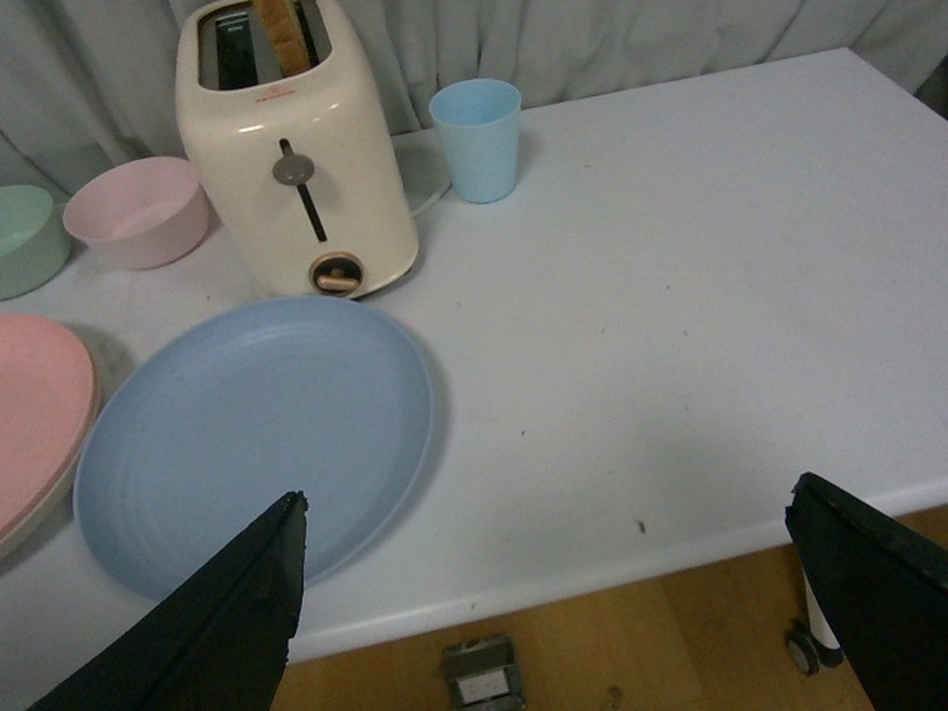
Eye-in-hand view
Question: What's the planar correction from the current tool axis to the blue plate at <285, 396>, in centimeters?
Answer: left: 13.6 cm and down: 14.8 cm

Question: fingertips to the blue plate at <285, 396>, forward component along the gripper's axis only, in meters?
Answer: ~0.255 m

